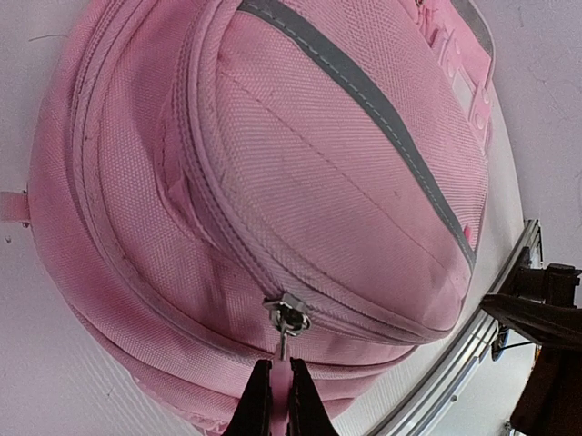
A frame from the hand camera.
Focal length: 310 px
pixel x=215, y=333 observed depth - 9.1 cm.
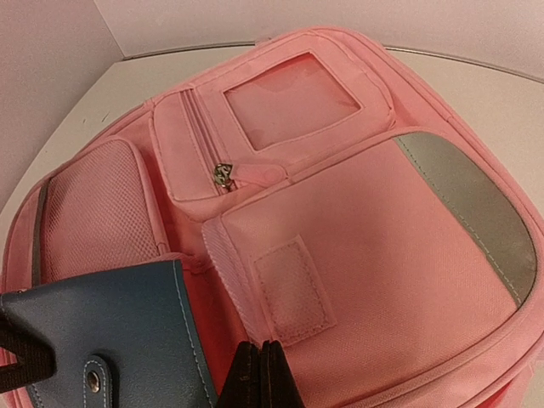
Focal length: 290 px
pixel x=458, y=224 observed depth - 11.5 cm.
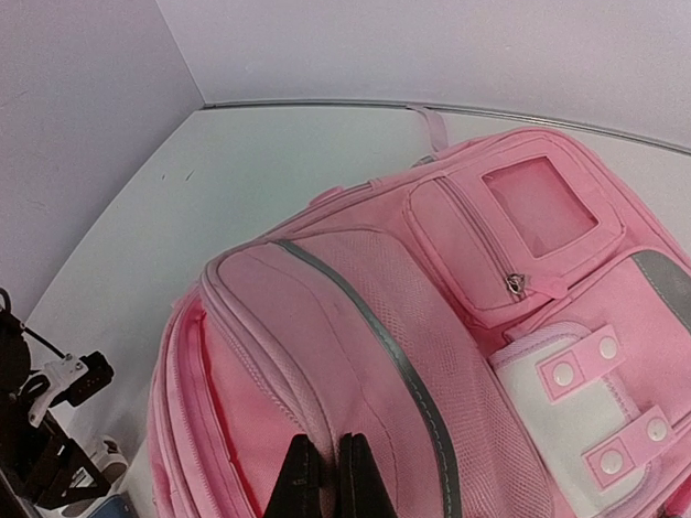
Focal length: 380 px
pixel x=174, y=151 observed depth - 62.5 cm.
